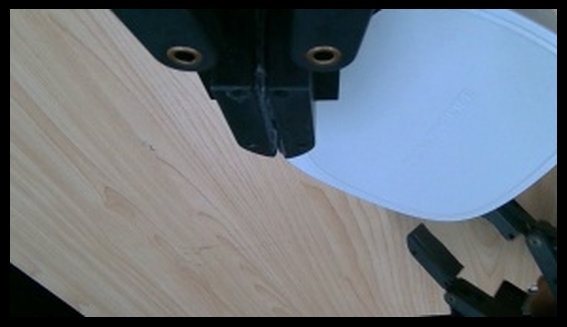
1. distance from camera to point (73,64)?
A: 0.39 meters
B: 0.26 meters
B
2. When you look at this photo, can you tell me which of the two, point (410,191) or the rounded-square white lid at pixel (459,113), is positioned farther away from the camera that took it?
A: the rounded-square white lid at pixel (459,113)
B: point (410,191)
B
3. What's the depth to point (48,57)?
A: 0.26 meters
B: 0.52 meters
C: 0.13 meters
A
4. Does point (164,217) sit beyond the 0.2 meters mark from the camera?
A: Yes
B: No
A
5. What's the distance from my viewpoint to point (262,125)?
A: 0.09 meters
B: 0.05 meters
A
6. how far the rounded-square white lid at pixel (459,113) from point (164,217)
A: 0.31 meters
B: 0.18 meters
A
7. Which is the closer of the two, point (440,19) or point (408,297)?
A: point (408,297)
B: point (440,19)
B
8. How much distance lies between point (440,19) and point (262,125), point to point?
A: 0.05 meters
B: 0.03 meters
A
